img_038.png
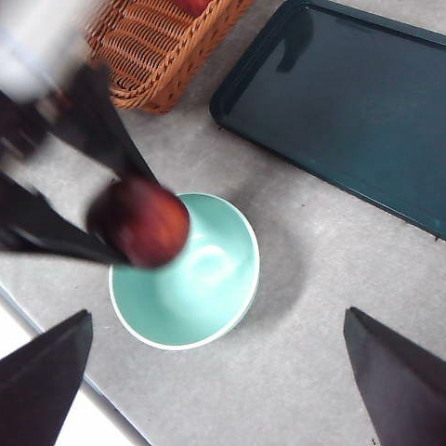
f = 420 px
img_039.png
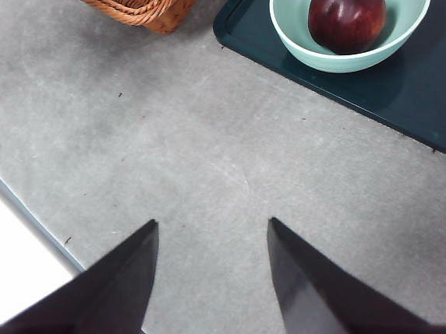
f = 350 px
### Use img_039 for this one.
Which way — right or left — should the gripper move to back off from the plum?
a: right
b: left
b

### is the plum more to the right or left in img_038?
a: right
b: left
b

